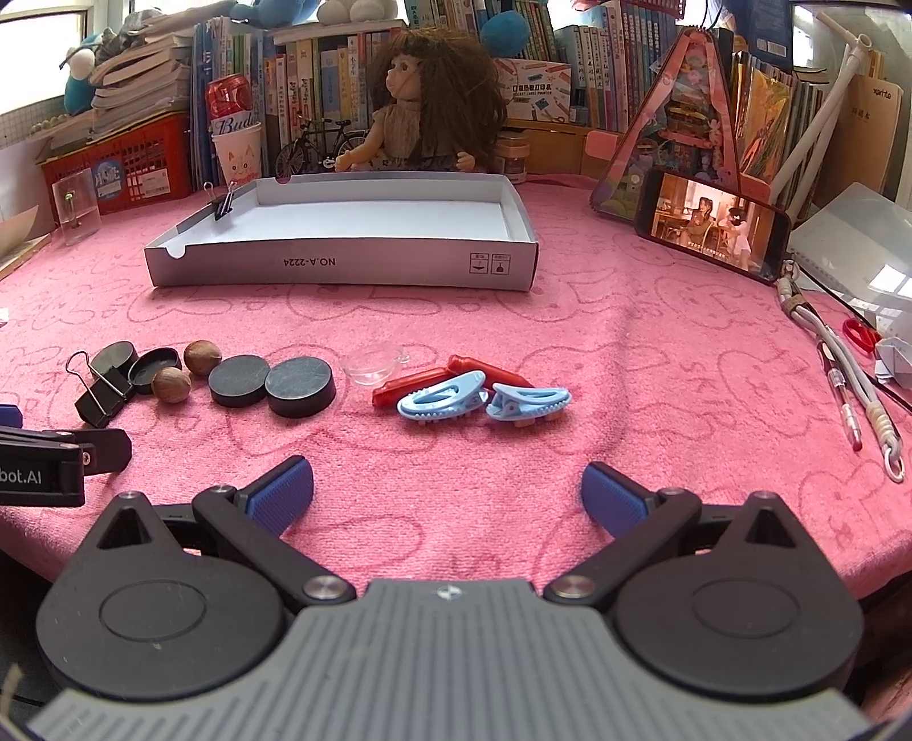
**For the black cap @ [299, 384], the stationary target, which direction must the light blue hair clip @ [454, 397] be moved horizontally in the image?**
Left

**The phone: which way does the doll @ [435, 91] have to move to get there, right or left?**
Right

**Would a robot that picked up the phone and carried it to the black cap @ [299, 384] need to move it farther from the camera or closer to the camera?**
Closer

**When the doll is moved over to the light blue hair clip, does it end up farther from the camera or closer to it?**
Closer

**With respect to the doll, does the black cap @ [299, 384] appear down or up in the frame?**
Down

**With the light blue hair clip as the fixed target, is the doll moved down or up in the image?**
Down

**Toward the phone in the image: is the doll moved up or down?**
Down

